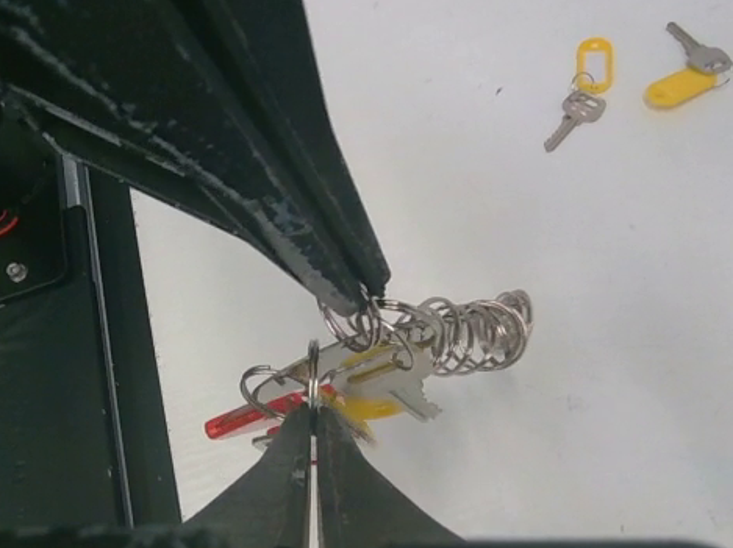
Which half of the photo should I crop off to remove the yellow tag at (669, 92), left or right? right
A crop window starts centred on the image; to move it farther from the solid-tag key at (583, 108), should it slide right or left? left
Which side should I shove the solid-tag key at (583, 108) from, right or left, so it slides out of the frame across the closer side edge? left
